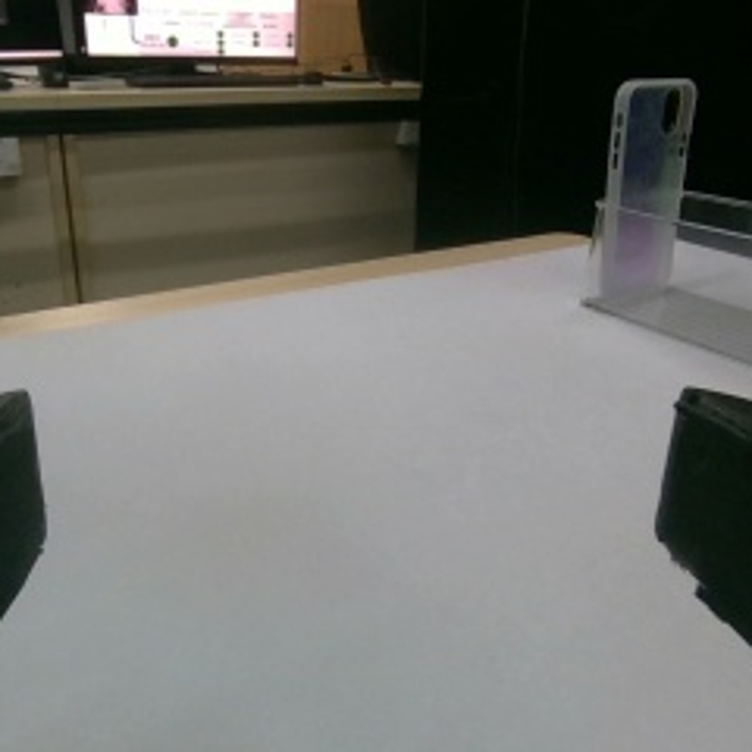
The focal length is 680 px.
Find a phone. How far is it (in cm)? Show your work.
Position in the image: (653, 101)
Opposite edges: (628, 293), (658, 79)
Apparent span = √((658 - 628)² + (293 - 79)²) = 216 px
Physical span ≈ 14.1 cm
Distance = focal length · physical span / apparent span = 680 · 14.1 / 216 = 44.4 cm
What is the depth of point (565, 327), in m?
0.445
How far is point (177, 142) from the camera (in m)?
1.541
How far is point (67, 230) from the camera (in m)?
1.481
